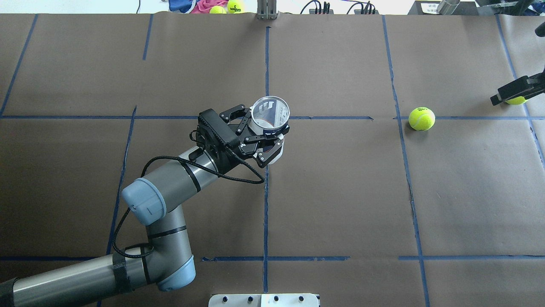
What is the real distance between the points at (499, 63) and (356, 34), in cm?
47.4
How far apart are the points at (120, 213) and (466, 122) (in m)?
1.022
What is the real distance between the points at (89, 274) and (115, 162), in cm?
39.6
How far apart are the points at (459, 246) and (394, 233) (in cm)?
16.4
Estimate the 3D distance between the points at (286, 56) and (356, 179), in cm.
46.1
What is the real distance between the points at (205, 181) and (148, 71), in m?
0.590
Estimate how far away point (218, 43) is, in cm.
99.4
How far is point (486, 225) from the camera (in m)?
0.791
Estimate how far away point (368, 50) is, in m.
0.985
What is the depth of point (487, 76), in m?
0.953
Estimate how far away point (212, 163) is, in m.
0.530
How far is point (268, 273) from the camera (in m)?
0.745
